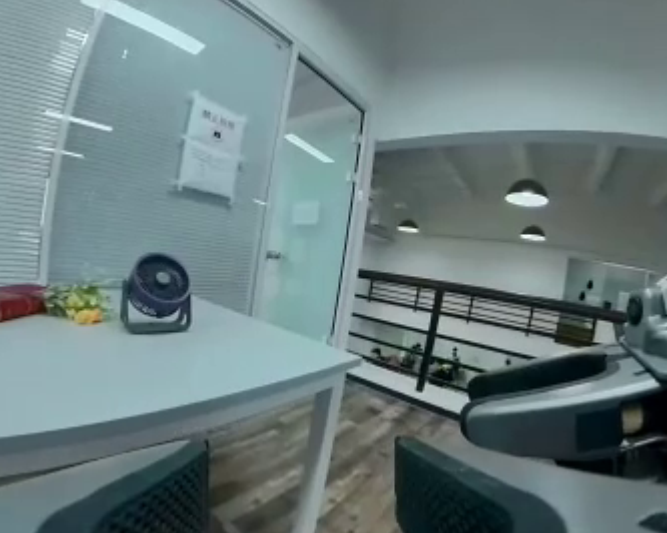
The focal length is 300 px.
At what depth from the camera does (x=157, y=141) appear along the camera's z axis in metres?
1.208

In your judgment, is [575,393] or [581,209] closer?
[575,393]

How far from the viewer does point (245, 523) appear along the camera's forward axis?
0.858 m

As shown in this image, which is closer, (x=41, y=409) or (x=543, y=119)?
(x=41, y=409)

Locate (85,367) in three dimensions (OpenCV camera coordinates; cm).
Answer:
(-41.0, 16.1, 38.9)

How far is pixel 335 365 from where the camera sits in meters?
0.651

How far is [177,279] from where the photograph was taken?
2.340 feet

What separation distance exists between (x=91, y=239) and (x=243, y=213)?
2.653 ft

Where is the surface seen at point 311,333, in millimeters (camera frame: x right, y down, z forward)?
(-176, 546, 2412)

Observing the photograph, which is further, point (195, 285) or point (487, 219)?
point (487, 219)

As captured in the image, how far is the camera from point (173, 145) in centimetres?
127.2

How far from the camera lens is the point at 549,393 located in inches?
4.67

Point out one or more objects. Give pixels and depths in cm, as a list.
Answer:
- fan [157, 293]: 64.9 cm

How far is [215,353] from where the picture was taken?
0.591 metres

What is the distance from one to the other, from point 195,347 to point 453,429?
82.53 inches

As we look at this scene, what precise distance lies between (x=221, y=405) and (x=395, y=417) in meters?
1.983

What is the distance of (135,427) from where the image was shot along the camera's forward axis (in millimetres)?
308

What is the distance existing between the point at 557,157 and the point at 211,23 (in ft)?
11.860
